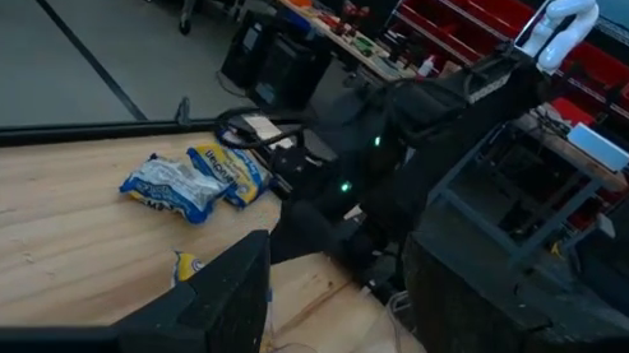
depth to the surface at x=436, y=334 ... 8.5 cm
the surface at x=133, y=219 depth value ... 53.1 cm
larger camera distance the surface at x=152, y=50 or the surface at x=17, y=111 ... the surface at x=152, y=50
